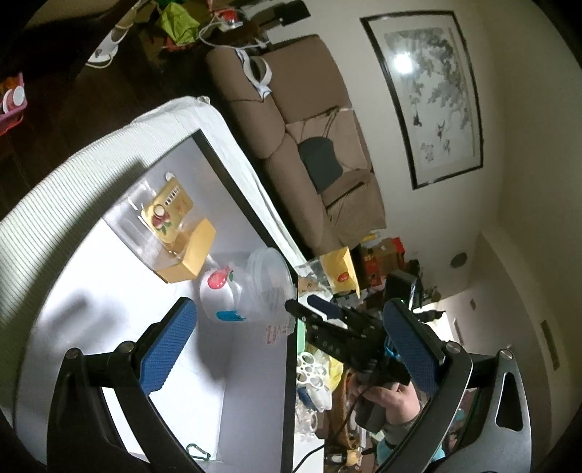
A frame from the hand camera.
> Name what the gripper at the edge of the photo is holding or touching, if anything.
Nothing, as far as can be seen
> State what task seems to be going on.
Someone appears to be using hand-held grippers to handle or sort small items in a white box or tray.
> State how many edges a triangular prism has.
A triangular prism has nine edges.
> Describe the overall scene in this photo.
A wide-angle view shows a living room with a brown sofa and a framed picture on the wall. In the foreground, clear plastic containers sit in a large white box or tray, framed by black gripper fingers with blue pads. On the right, a hand holds another black gripper-like device near a cluttered area.
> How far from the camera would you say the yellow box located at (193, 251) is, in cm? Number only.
23.7
